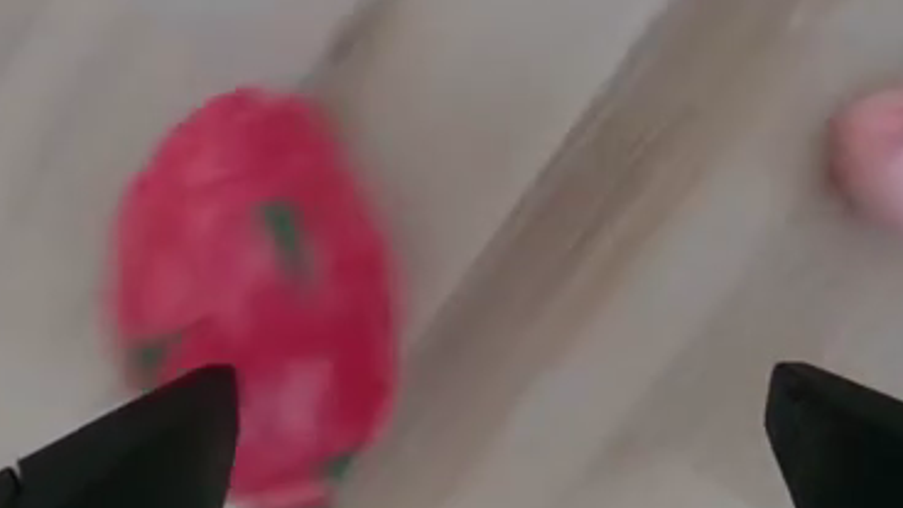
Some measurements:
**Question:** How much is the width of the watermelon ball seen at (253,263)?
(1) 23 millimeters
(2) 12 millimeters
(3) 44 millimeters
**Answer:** 3

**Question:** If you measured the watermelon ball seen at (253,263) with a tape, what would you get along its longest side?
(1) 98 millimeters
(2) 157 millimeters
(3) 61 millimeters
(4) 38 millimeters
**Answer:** 3

